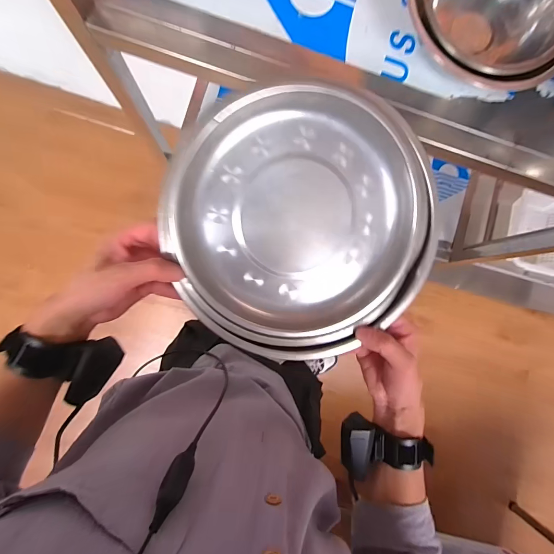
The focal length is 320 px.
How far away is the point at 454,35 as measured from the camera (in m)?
0.385

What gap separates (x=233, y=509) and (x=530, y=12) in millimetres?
568

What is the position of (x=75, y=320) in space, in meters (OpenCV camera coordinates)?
(-0.189, 0.040, 0.298)

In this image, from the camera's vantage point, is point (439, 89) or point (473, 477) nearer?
point (439, 89)

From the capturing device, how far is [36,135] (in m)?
1.177

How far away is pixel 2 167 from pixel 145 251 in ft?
3.930

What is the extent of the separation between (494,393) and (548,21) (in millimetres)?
1491

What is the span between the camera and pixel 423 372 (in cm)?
151.7

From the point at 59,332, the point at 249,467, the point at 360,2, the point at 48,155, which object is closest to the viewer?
the point at 249,467

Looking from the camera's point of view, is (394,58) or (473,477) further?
(473,477)

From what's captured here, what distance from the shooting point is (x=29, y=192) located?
4.023 feet

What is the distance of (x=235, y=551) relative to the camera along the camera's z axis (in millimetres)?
184

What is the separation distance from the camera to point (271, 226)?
0.330 metres

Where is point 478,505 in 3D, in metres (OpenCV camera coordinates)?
(0.851, 0.966, 1.346)

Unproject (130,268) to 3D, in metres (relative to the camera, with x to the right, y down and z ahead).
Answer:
(-0.129, -0.008, 0.280)

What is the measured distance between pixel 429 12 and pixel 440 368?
1.489m

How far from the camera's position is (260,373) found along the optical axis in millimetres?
462

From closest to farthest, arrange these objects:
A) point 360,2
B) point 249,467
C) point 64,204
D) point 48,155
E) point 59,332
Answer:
point 249,467, point 59,332, point 360,2, point 48,155, point 64,204

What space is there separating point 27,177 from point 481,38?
56.57 inches

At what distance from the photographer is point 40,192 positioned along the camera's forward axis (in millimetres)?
1254

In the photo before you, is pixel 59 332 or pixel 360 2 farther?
pixel 360 2

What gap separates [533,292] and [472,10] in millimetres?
1756

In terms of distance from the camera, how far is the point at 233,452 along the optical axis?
0.263 meters
